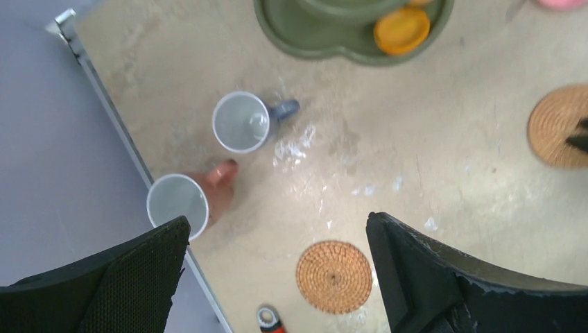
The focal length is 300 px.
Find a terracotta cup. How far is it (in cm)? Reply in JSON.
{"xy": [206, 197], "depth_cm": 34.0}
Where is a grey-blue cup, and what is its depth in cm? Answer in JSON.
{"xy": [245, 121], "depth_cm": 39.9}
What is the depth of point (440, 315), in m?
0.080
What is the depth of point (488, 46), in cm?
35.9
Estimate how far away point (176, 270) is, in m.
0.128
